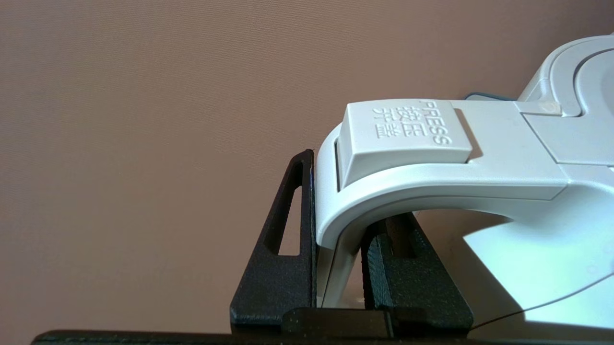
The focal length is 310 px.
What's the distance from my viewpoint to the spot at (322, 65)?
35.2 cm
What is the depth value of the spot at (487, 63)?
38.7 cm
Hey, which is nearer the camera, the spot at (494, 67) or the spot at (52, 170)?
The spot at (52, 170)
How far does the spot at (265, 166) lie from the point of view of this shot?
37.9 cm
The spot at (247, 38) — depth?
32.6 cm
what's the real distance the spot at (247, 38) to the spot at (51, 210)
28.7 cm
